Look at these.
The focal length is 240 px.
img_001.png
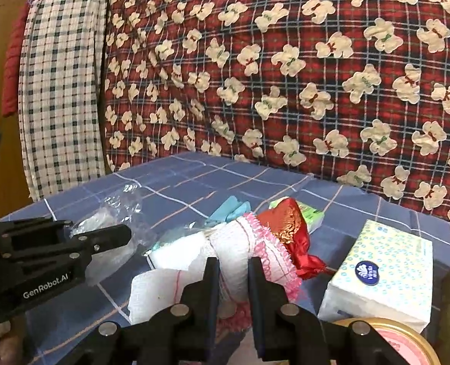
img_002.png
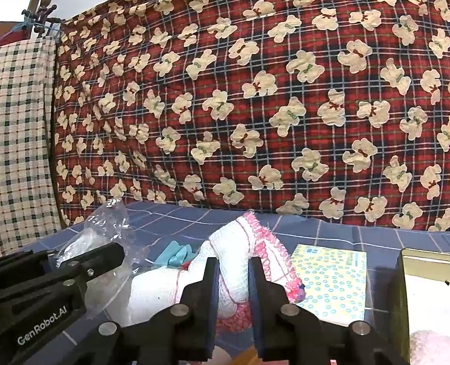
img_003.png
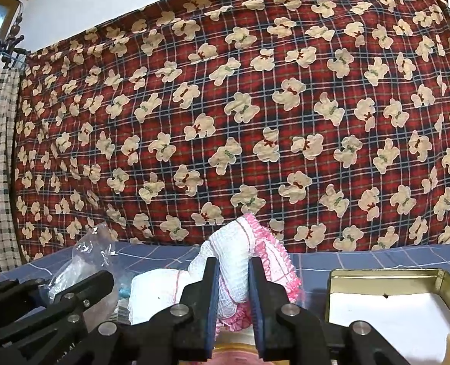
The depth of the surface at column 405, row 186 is 441 millimeters.
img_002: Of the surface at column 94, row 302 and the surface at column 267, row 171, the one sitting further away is the surface at column 267, row 171.
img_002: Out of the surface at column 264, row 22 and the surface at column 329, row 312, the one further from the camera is the surface at column 264, row 22.
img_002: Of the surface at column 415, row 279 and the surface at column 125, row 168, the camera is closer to the surface at column 415, row 279.
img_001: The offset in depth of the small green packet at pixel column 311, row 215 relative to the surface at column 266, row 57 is -161 millimeters.
